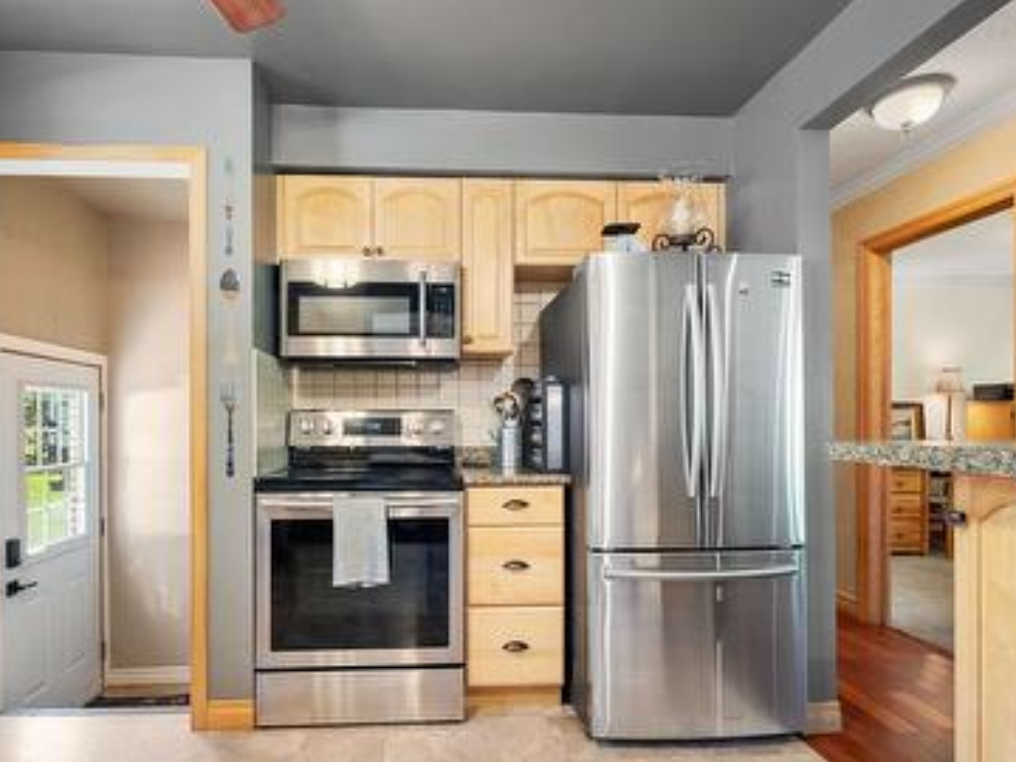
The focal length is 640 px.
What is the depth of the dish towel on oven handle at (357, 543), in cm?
243.2
